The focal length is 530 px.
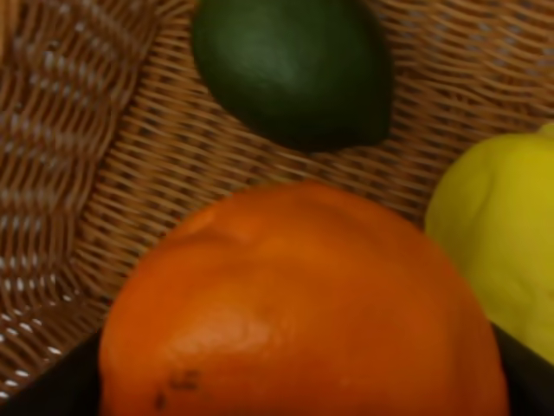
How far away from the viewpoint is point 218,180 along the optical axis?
0.725ft

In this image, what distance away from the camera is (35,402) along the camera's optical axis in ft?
0.298

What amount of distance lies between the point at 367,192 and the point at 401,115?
34mm

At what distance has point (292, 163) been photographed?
218 mm

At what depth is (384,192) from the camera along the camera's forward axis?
0.213 metres

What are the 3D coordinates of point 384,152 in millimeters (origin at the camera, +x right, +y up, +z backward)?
(43, 23, -215)

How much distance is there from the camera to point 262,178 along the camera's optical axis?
219mm

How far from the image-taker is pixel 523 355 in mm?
103

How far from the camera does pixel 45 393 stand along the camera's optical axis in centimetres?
9.5

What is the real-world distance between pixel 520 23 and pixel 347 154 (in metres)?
0.077

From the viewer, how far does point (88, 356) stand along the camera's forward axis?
0.110 meters

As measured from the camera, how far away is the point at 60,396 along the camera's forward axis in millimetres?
99

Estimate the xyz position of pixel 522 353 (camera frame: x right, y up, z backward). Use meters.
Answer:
(0.047, -0.028, -0.104)

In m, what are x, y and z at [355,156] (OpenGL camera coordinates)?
(0.031, 0.021, -0.215)

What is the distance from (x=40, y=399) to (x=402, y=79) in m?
0.173
